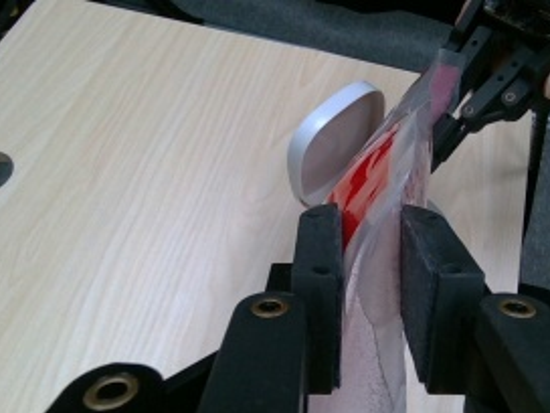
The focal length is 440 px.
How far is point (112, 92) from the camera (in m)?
0.470
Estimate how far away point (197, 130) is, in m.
0.453
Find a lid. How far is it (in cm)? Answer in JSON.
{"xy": [334, 130], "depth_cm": 25.1}
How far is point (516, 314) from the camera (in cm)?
7.4
